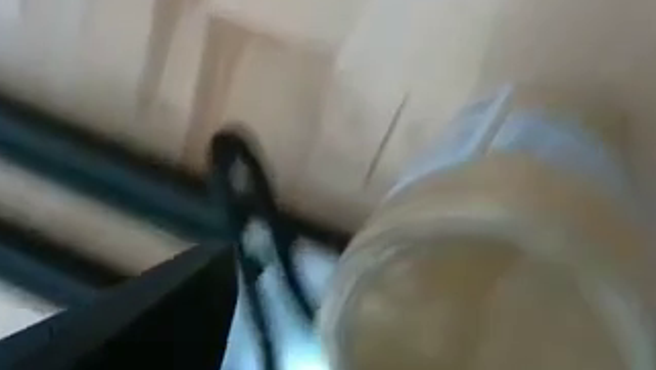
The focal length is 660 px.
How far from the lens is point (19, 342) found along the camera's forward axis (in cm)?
7.5

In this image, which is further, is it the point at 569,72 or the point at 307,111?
the point at 307,111

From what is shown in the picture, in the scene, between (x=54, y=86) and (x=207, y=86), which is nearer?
(x=207, y=86)

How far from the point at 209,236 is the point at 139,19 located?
0.269ft

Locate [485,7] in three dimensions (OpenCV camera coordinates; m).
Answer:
(0.049, -0.055, 0.200)

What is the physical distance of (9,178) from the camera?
0.956ft

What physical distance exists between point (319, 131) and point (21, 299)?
16.8 cm

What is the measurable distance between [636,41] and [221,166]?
0.486ft

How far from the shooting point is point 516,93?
205mm

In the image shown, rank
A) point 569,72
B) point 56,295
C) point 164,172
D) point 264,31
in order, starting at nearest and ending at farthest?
point 569,72 → point 264,31 → point 164,172 → point 56,295

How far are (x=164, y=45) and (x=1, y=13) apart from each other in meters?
0.071

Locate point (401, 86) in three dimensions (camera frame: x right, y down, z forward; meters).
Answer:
(0.025, -0.033, 0.218)

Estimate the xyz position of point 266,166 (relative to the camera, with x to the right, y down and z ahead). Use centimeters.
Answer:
(-2.2, -0.7, 24.7)

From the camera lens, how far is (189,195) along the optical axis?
246 mm

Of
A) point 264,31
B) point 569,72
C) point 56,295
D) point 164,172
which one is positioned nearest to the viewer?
point 569,72

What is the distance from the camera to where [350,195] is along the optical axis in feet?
0.785

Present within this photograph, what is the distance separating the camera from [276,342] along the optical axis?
245 mm

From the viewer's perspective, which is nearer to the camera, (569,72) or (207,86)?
(569,72)

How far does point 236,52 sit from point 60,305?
129 millimetres

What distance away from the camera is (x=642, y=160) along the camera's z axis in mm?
198

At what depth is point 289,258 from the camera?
0.238 metres

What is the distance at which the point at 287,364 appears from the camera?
247 millimetres

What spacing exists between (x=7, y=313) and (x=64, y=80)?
11.9cm
